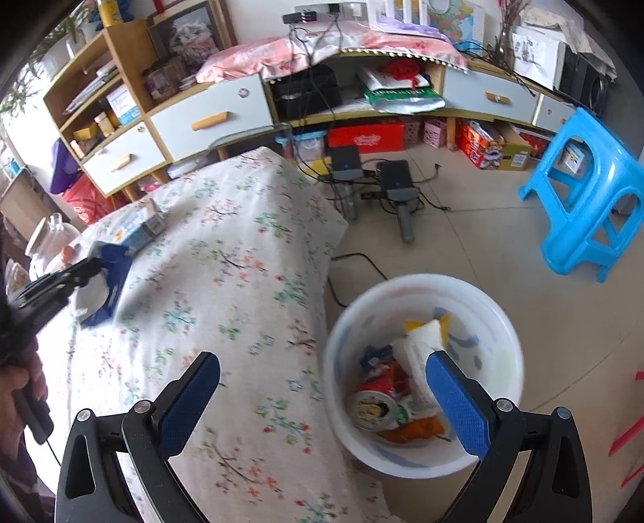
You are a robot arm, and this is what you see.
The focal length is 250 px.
Q1. Depth to pixel (237,461), please. Measure in inches.
A1. 6.0 inches

Q2. Pixel (345,116): less than 15 inches from camera? Write 1 for yes and 0 for no.
A2. 0

Q3. Find the distance between pixel (339,124) and the camera. Measure in inches.
A3. 29.1 inches

Q4. distance from camera to pixel (397,209), in inches?
A4. 23.6 inches

Q5. What's the depth of pixel (405,403) in this frame, in inches?
A5. 10.3 inches

Q6. Give me the range from the camera to pixel (329,206). Measure in inches.
A6. 17.8 inches

Q7. I want to know how far pixel (471,199) is from the camera. Measure in inches.
A7. 26.4 inches

